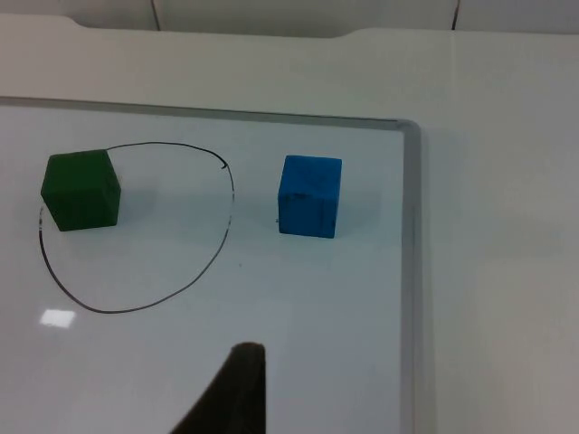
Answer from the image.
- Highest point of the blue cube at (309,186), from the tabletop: 2.2 in.
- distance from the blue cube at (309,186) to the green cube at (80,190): 7.4 in.
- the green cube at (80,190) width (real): 2.8 in.
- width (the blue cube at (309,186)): 1.9 in.
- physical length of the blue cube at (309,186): 2.7 in.
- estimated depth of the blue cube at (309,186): 17.6 in.
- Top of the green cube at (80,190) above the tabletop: 2.2 in.
